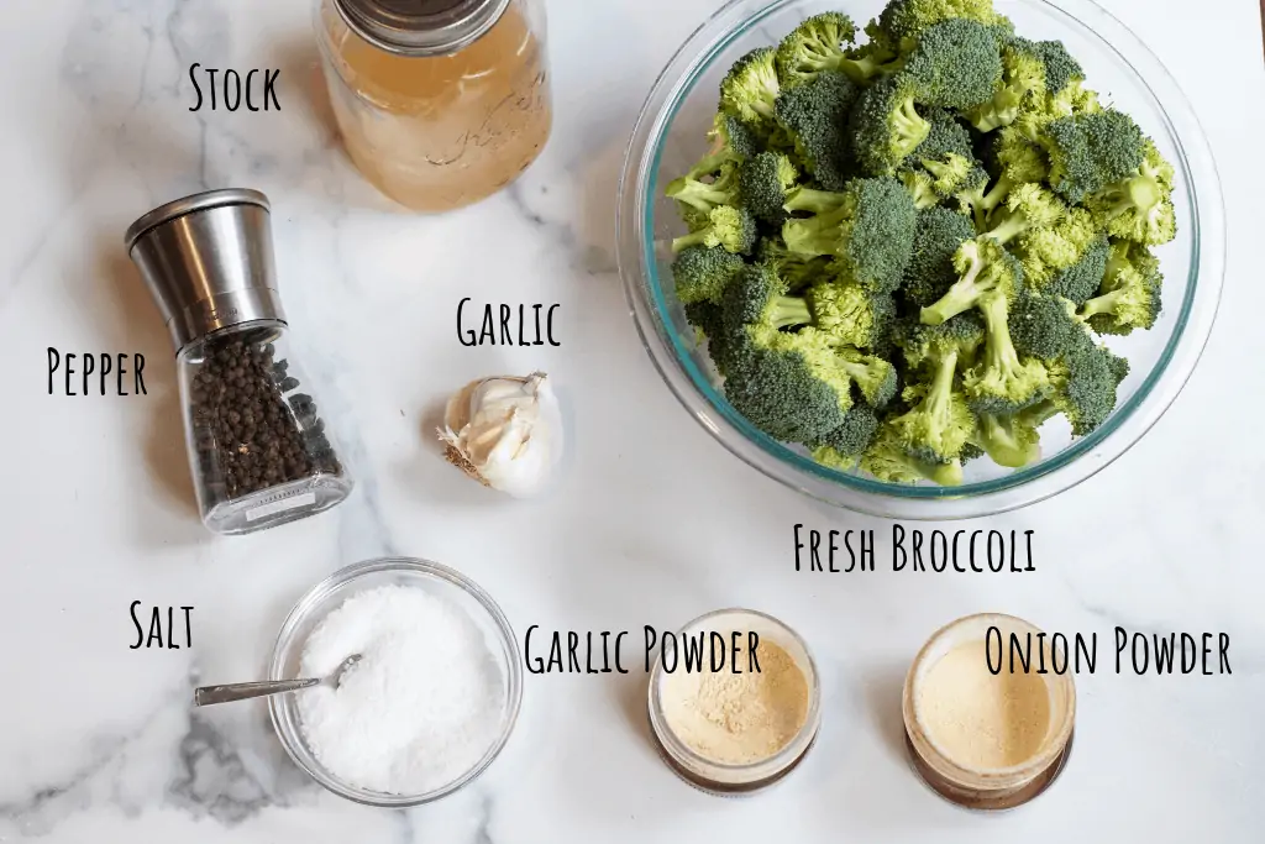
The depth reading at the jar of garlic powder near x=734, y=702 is 68.2cm.
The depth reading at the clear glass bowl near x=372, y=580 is 70.7cm.
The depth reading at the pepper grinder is 67.7cm.
